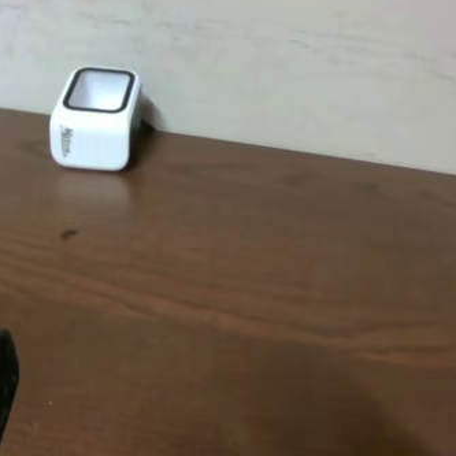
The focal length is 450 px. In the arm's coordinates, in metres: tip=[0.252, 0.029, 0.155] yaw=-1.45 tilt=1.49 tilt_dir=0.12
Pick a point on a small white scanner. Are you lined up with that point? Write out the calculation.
Small white scanner: at (95, 115)
Spot straight below the gripper: below the image
Offset right in the image ≈ -0.153 m
Offset up in the image ≈ 0.402 m
Image right, in the arm's axes = (cos(yaw), sin(yaw)) = (cos(-1.45), sin(-1.45)) = (0.121, -0.993)
Image up, in the arm's axes = (-sin(yaw), cos(yaw)) = (0.993, 0.121)
Move = offset right × image right + offset up × image up = -0.153 × (0.121, -0.993) + 0.402 × (0.993, 0.121) = (0.381, 0.201) m
Target = tip + move = (0.252, 0.029) + (0.381, 0.201) = (0.633, 0.230) m
Distance to move = √(0.381² + 0.201²) = 0.431 m
Lined up (within 0.02 m)? 0.431 ≥ 0.02, so no
